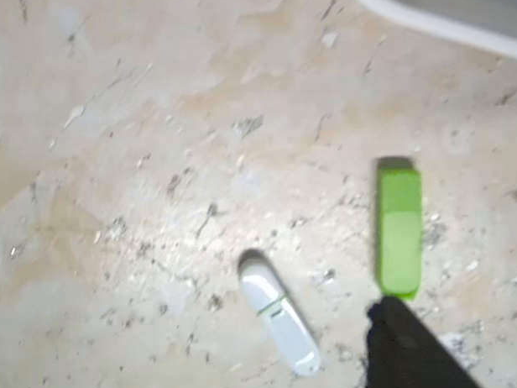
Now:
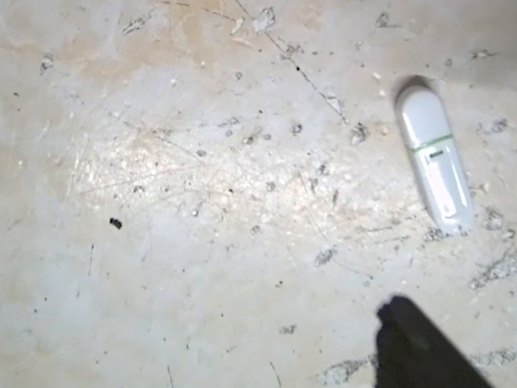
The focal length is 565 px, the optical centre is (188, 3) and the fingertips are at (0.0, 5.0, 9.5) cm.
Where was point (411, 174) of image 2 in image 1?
[264, 329]
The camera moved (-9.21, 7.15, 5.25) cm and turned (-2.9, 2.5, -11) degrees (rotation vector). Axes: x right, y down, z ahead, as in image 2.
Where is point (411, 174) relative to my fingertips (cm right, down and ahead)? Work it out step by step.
Match in image 1: (264, 329)
Lens distortion: small
With the camera's turn undone = (264, 329) rotated by (2.9, -2.5, 11) degrees = (179, 297)
Disparity in x = 179 - 411 = -232 px
Pixels from centre = 179 - 188 = -9 px
Depth = (focal length * move right - pixels from centre * move ahead) / disparity = (565 * (-9.21) - (-9) * 5.25) / (-232) = (-5203.65 - (-47.25)) / (-232) = -5156.4 / (-232) = 22.2 cm
Right of the camera ≈ 8.8 cm
Down from the camera ≈ 6.3 cm
Offset = (right, down, depth) - fingertips = (8.8, 6.3, 22.2) - (0.0, 5.0, 9.5) = (8.8, 1.3, 12.7) cm
Is that point where the fingertips would close? no
